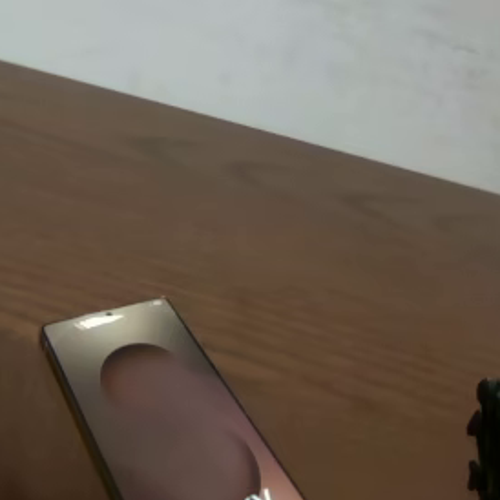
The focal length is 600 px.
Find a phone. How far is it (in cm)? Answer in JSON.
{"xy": [194, 475], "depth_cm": 26.2}
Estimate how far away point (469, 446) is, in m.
0.334
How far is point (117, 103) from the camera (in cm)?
57.9
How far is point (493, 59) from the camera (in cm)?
58.8
